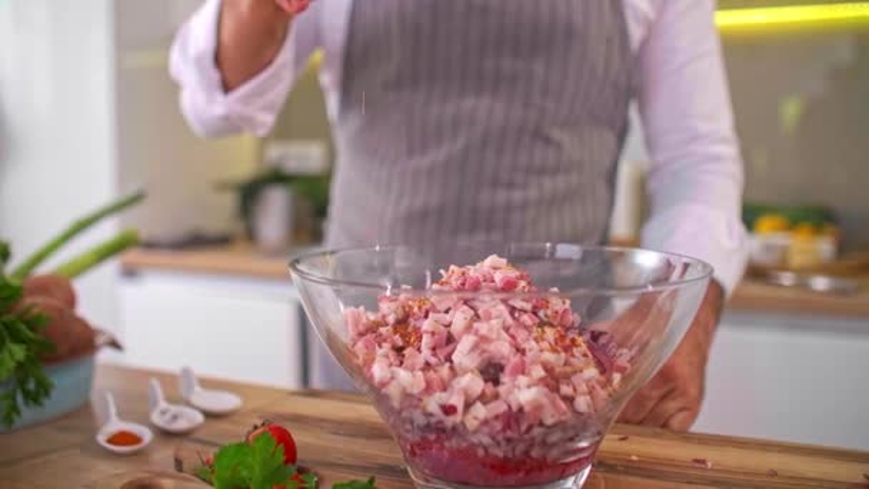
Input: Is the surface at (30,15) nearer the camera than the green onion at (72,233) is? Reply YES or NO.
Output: NO
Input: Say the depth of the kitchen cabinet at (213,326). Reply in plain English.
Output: Maybe 76.6 inches.
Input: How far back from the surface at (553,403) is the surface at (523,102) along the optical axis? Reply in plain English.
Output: About 17.7 inches.
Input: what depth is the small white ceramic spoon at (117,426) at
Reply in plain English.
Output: Estimated at 35.5 inches.
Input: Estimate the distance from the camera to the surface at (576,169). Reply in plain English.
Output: 47.3 inches, roughly.
